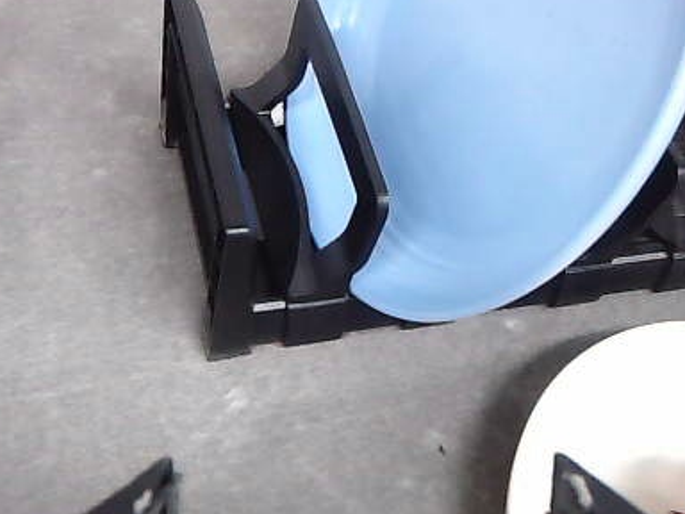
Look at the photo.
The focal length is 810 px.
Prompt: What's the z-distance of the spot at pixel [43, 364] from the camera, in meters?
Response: Looks like 0.296m.

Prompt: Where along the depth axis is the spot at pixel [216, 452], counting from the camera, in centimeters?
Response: 29.0cm.

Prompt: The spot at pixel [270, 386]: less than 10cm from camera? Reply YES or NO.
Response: NO

